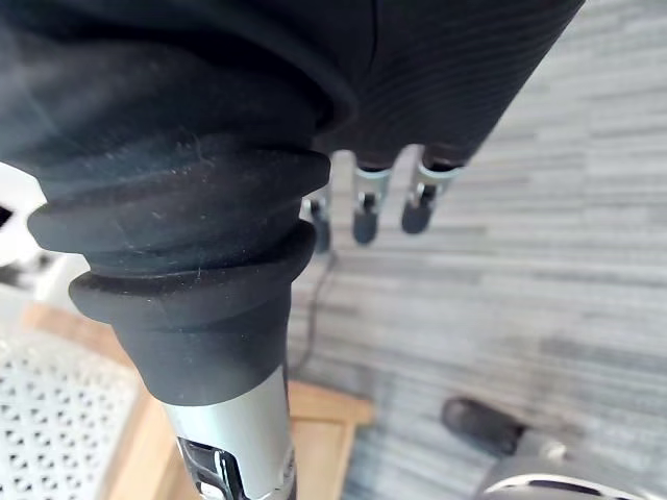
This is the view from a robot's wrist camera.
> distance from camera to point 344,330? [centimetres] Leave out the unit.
67.8
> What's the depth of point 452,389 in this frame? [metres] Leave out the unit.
0.568
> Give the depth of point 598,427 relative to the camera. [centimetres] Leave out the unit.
47.6
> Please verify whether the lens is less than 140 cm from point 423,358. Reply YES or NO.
YES.
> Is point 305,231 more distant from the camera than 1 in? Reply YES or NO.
YES.
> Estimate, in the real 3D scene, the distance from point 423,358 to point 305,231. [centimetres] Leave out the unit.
59.5
